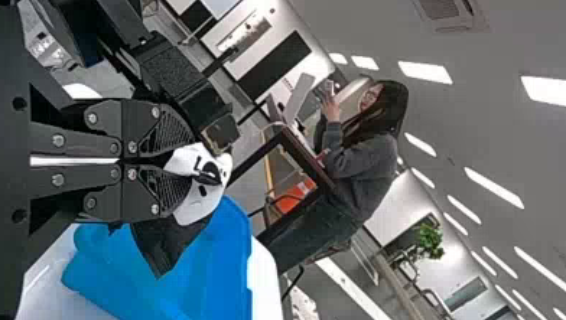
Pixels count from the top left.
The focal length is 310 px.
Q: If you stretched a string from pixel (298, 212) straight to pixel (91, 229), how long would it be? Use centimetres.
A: 121.5 centimetres.
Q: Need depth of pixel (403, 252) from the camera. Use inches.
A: 260.1 inches.
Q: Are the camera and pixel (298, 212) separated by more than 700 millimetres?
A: Yes.
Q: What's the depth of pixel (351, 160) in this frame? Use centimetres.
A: 137.3 centimetres.
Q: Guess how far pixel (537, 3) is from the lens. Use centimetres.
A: 201.2 centimetres.
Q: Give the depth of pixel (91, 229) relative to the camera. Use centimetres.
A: 31.1 centimetres.
